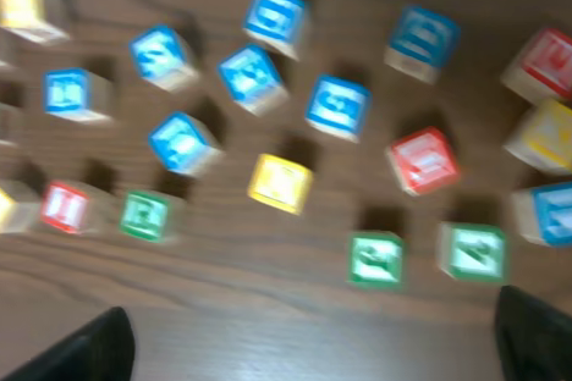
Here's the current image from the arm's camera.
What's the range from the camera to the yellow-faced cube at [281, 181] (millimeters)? 252 millimeters
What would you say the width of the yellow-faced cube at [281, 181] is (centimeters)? 3.6 centimeters
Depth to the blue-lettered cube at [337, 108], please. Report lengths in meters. 0.248 meters
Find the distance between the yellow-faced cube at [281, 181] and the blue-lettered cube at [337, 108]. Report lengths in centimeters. 5.8 centimeters
